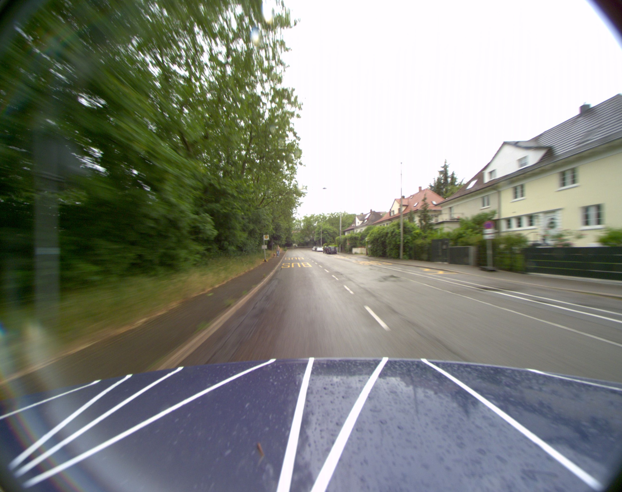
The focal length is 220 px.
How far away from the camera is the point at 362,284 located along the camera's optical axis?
9.41 m

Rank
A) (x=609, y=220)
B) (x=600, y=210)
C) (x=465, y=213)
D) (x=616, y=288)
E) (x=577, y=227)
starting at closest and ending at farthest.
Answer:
1. (x=616, y=288)
2. (x=609, y=220)
3. (x=577, y=227)
4. (x=600, y=210)
5. (x=465, y=213)

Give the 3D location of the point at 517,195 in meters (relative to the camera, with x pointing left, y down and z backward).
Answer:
(-18.42, -4.68, -19.56)

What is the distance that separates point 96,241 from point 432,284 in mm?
11402

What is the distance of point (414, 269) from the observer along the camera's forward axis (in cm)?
1454

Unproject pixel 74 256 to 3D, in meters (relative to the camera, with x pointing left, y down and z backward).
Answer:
(5.48, 0.18, -5.04)

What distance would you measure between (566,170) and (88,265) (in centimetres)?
2623

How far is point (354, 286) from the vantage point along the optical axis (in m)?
8.93

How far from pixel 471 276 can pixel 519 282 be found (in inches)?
75.4

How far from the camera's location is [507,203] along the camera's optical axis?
20245 mm

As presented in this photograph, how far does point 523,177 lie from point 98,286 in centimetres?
2761

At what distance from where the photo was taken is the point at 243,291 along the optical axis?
7.77 meters

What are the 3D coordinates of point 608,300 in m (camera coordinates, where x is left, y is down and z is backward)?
(-8.19, 1.43, -6.04)

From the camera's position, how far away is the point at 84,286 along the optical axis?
515 cm

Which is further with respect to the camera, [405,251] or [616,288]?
[405,251]

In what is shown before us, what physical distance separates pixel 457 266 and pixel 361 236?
3054cm

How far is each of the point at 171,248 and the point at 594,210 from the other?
24.3 metres

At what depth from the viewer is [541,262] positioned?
9.52 meters

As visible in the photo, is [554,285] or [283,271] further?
[283,271]

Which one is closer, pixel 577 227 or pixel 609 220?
pixel 609 220

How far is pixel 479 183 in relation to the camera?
25.5m

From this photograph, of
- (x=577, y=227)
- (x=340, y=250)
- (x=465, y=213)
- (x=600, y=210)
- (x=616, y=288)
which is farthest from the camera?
(x=340, y=250)

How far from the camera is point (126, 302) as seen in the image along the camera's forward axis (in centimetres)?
471
